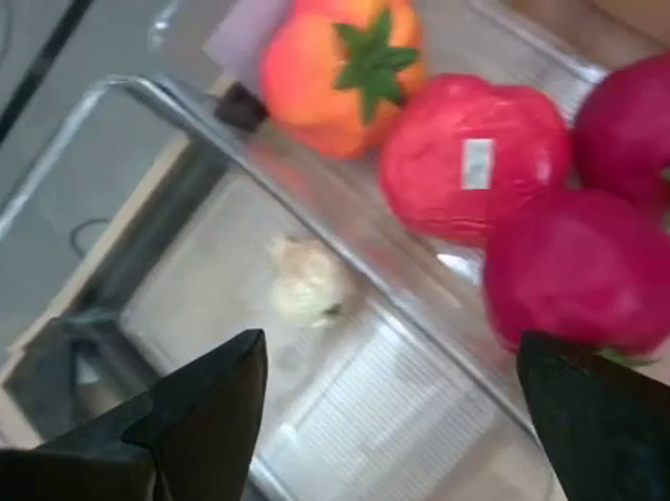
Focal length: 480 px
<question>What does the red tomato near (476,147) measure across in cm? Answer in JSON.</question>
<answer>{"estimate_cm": 7.6}</answer>
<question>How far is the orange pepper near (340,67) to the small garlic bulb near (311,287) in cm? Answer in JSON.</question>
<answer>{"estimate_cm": 10.1}</answer>
